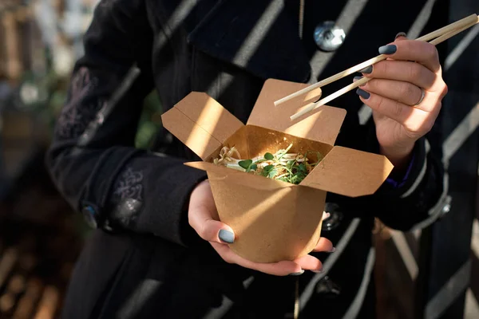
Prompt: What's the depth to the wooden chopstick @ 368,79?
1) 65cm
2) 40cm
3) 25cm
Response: 1

